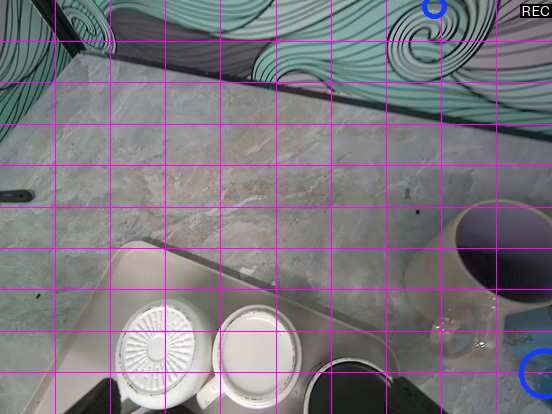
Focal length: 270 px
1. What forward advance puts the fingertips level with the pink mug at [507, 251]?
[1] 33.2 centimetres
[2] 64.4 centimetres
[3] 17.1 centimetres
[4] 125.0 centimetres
3
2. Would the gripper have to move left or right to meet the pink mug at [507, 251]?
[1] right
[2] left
1
